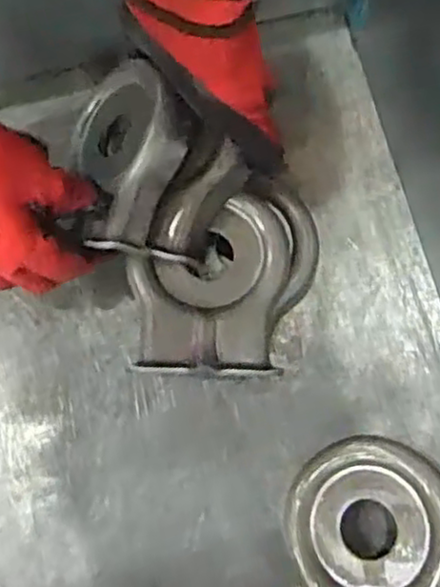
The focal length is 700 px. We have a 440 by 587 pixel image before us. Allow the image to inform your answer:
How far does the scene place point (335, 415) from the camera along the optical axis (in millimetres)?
448

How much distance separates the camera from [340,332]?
0.458 metres

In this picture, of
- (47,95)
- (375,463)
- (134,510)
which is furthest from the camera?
(47,95)

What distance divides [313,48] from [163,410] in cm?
27.6

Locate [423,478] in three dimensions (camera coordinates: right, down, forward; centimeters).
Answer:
(11.1, 10.1, 38.9)

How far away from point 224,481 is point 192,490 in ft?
0.067

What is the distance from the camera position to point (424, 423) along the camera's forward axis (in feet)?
1.451

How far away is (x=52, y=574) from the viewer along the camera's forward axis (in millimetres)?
429

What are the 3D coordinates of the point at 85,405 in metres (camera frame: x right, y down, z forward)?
(-0.086, 0.071, 0.452)

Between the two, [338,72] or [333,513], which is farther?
[338,72]

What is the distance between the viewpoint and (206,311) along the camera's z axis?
0.413 m

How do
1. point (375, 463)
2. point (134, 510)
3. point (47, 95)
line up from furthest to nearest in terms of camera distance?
point (47, 95) → point (134, 510) → point (375, 463)

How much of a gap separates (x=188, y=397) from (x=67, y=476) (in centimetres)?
8.9

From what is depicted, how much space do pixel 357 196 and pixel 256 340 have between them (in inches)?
5.31

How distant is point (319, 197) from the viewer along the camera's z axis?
1.574 feet

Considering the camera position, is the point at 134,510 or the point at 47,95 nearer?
the point at 134,510

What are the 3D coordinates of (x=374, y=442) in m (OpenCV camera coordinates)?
(0.088, 0.084, 0.403)

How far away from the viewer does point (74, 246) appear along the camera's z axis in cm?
39.2

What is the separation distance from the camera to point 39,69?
0.486 meters

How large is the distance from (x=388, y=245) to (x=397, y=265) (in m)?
0.015

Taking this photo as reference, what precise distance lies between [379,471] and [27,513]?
0.703 feet

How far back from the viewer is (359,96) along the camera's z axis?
0.488 m
